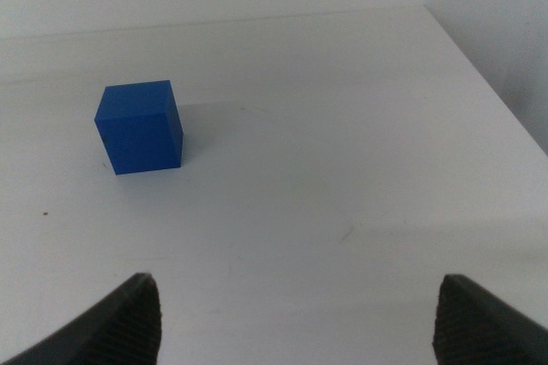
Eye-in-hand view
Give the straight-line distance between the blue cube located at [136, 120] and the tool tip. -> The blue cube located at [136, 120] is 25.5 centimeters away.
